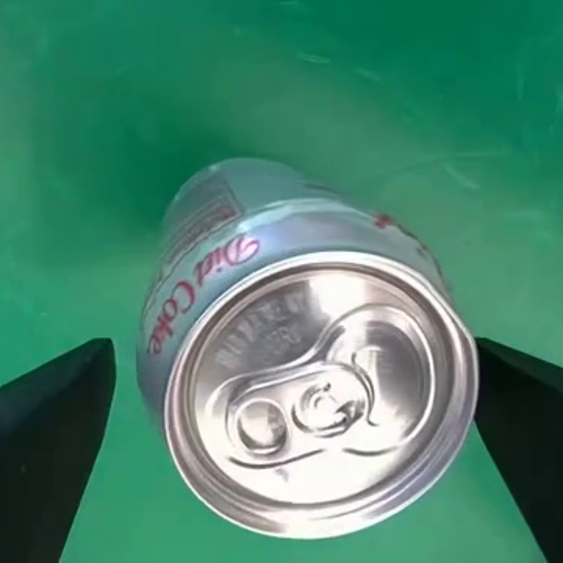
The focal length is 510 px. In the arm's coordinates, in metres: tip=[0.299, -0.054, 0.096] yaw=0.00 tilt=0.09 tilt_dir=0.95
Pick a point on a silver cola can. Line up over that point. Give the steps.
Silver cola can: pixel (308, 352)
Spot straight below the gripper: (302, 367)
Offset right in the picture ≈ 0.000 m
Offset up in the picture ≈ 0.008 m
Picture right, in the arm's axes = (cos(yaw), sin(yaw)) = (cos(0.00), sin(0.00)) = (1.000, 0.000)
Picture up, in the arm's axes = (-sin(yaw), cos(yaw)) = (0.000, 1.000)
Move = offset right × picture right + offset up × picture up = 0.000 × (1.000, 0.000) + 0.008 × (0.000, 1.000) = (0.000, 0.008) m
New position = tip + move = (0.299, -0.054) + (0.000, 0.008) = (0.299, -0.046) m
Distance to move = √(0.000² + 0.008²) = 0.008 m
Lined up before the move (within 0.02 m)? 0.008 < 0.02, so yes
